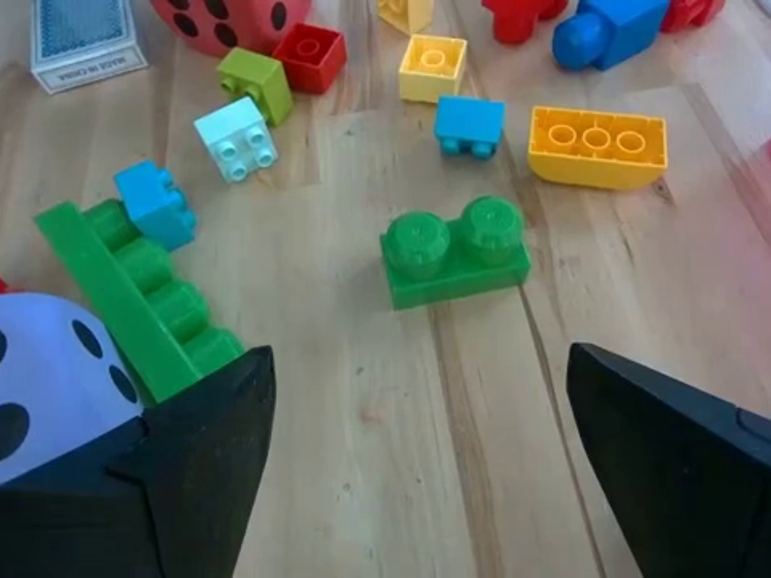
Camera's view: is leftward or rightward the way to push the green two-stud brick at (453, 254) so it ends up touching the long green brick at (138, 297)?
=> Leftward.
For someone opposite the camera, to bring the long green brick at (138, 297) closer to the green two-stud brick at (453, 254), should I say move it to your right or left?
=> Left.
